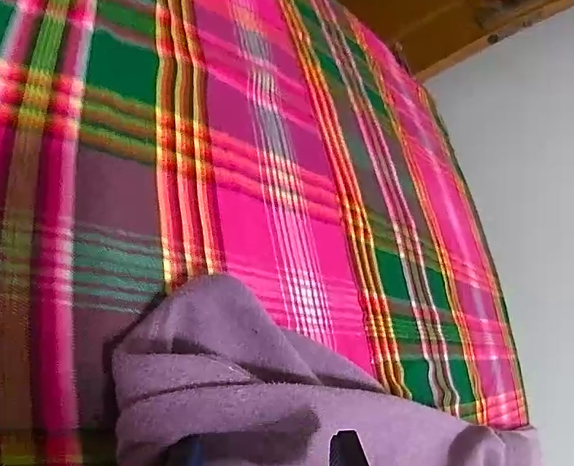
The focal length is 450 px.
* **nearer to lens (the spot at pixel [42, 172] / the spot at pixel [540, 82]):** The spot at pixel [42, 172].
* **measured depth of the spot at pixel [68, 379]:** 11.6 centimetres.
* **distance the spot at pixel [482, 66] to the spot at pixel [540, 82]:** 18.3 centimetres.
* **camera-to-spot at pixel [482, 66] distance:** 116.1 centimetres.
